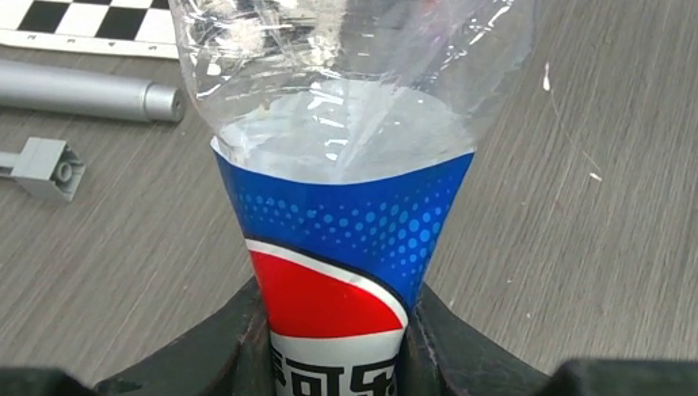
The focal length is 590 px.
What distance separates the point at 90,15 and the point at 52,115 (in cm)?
10.7

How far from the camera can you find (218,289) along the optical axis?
1.221ft

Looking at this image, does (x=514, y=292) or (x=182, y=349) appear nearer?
(x=182, y=349)

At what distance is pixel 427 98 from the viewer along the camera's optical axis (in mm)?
91

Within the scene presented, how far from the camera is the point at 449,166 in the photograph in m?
0.095

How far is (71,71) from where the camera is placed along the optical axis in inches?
17.17

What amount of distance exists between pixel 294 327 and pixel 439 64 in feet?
0.162

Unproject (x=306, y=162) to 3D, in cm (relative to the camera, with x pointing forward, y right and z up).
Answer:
(9.1, -0.7, 0.6)

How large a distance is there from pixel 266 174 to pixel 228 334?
27 millimetres

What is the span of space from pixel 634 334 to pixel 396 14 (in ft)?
1.033

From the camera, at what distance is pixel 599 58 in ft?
1.454

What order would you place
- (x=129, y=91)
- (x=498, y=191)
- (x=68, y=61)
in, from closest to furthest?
(x=498, y=191), (x=129, y=91), (x=68, y=61)

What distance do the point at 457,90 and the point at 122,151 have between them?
386 mm

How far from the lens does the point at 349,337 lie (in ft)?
0.322

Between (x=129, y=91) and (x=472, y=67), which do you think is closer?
(x=472, y=67)

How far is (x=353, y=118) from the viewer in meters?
0.090

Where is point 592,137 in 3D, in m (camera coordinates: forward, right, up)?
(0.409, 0.170, 0.042)

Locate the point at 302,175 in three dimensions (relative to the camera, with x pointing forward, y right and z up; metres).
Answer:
(0.091, -0.007, 0.003)

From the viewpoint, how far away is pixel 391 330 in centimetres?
10.0

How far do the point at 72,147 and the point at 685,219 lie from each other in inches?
16.93

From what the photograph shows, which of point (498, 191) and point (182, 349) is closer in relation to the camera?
point (182, 349)

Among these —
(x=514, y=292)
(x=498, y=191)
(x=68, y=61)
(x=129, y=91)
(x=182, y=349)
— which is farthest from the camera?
(x=68, y=61)

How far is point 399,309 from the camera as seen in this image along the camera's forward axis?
0.329ft
